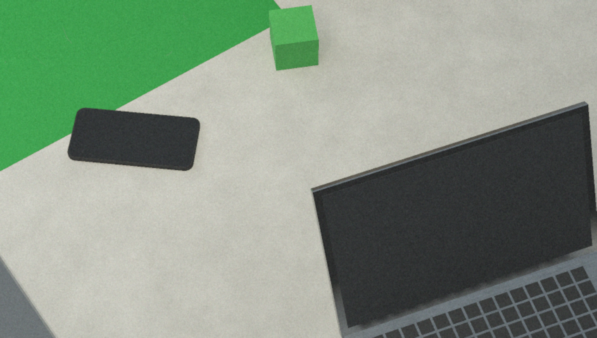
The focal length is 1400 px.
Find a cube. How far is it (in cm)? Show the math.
Position in the image: (293, 37)
Opposite edges: (290, 8), (298, 67)
Size in pixels = sqrt((298 - 290)^2 + (67 - 8)^2) = 60 px
Actual size ≈ 7.5 cm
Distance from the camera = focal length * actual size / size in pixels = 1400 * 7.5 / 60 = 175.0 cm
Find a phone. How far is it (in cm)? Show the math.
Position in the image: (134, 139)
Opposite edges: (72, 133), (196, 145)
Size in pixels = sqrt((196 - 72)^2 + (145 - 133)^2) = 125 px
Actual size ≈ 15.4 cm
Distance from the camera = focal length * actual size / size in pixels = 1400 * 15.4 / 125 = 172.5 cm
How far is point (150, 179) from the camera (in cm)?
168.1
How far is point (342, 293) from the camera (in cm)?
153.0
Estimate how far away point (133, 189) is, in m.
1.674
